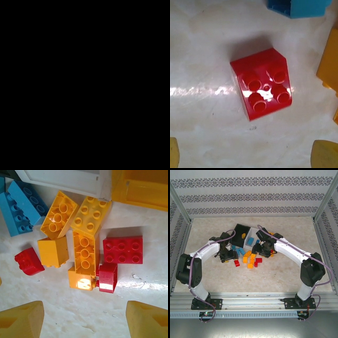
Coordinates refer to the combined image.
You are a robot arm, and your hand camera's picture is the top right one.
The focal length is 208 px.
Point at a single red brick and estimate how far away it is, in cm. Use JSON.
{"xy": [262, 84], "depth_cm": 12.6}
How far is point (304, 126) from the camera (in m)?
0.18
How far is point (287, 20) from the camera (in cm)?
13.5
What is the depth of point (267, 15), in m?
0.13
